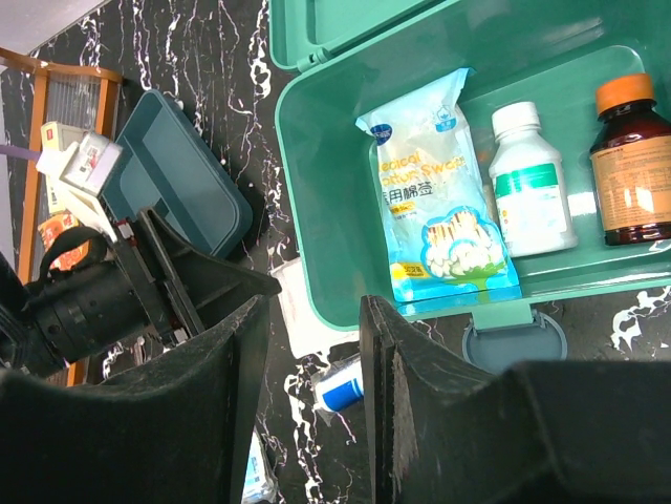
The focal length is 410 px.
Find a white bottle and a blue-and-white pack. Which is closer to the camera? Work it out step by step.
White bottle: at (525, 170), depth: about 25.9 cm
Blue-and-white pack: at (446, 247), depth: about 29.1 cm
Compare the depths: 25.9 < 29.1
Closer to the camera: white bottle
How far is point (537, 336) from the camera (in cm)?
20.3
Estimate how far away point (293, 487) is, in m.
0.41
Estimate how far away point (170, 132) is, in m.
0.49
